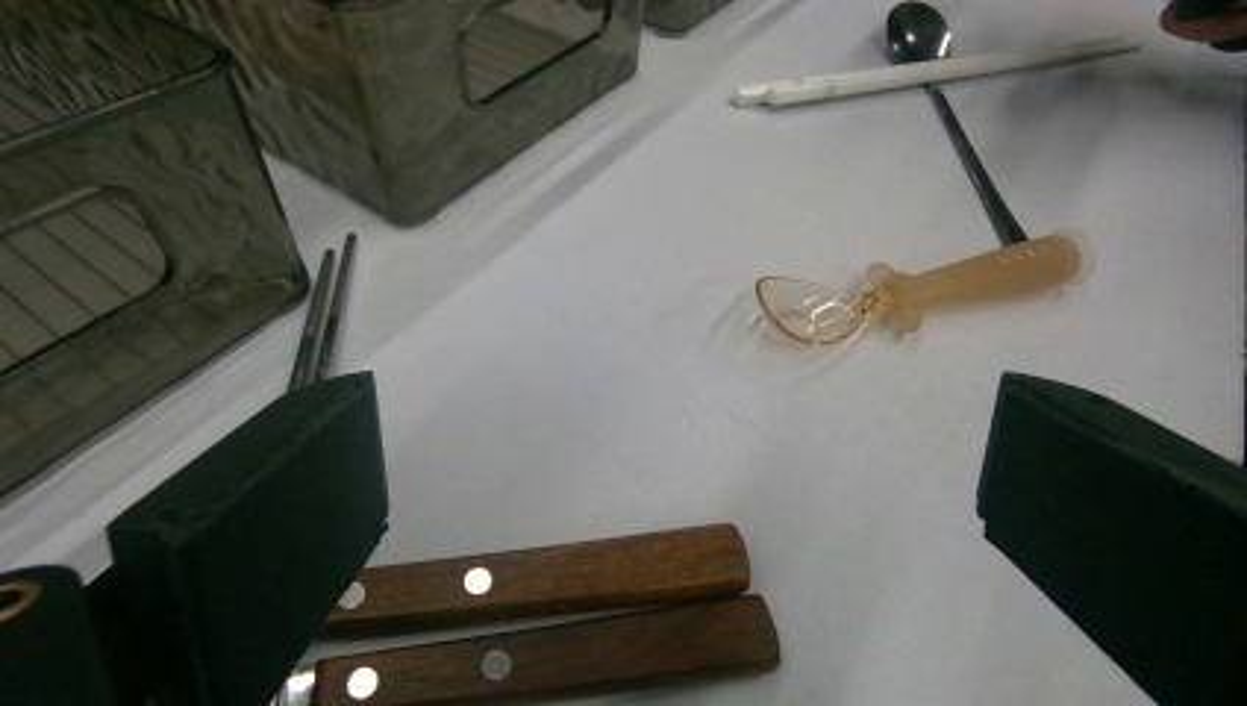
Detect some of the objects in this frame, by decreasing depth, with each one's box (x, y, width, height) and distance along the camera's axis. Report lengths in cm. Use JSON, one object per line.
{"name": "black spoon", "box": [885, 3, 141, 241], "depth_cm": 32.1}
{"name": "white chopstick", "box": [732, 38, 406, 68], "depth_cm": 29.0}
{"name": "beige baby spoon", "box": [756, 229, 335, 118], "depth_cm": 21.0}
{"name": "gray translucent plastic bin", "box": [132, 0, 512, 227], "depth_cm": 19.4}
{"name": "gray translucent plastic bin", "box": [0, 0, 309, 494], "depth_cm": 18.8}
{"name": "wooden handle knife", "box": [326, 524, 424, 111], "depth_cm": 14.6}
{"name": "wooden handle knife", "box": [312, 594, 467, 112], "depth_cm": 13.6}

